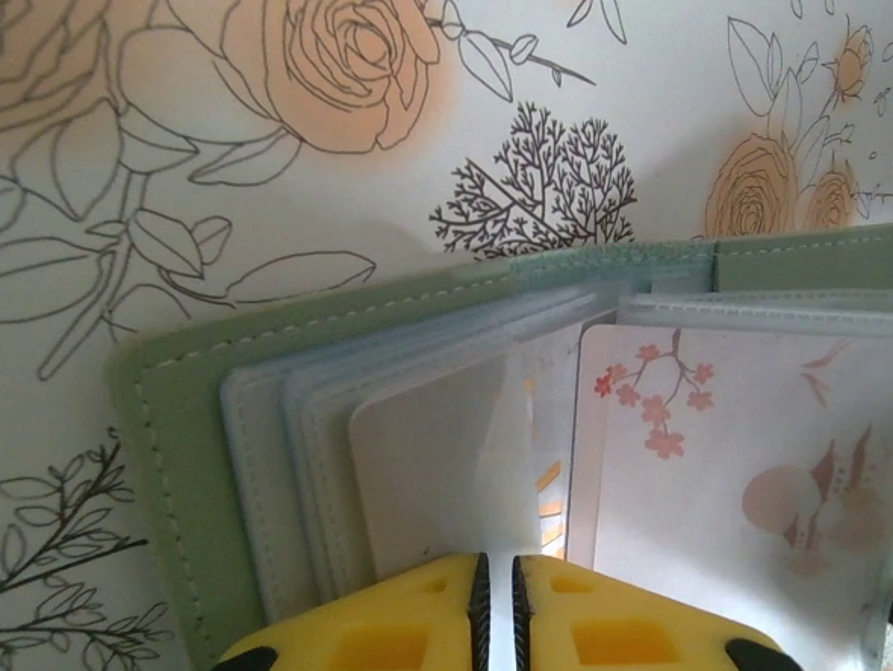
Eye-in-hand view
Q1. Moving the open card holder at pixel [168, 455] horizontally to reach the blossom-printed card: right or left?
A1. right

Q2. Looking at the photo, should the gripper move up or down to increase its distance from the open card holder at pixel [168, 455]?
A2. down

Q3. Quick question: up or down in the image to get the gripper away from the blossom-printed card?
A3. down

